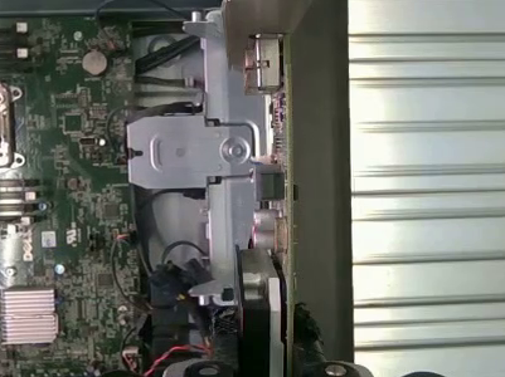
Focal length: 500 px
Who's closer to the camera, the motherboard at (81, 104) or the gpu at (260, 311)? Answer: the gpu
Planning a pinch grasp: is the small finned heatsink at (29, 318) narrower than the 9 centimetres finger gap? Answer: yes
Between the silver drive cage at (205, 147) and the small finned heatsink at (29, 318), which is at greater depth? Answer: the small finned heatsink
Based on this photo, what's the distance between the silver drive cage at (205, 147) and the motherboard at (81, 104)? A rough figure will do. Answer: 14 centimetres
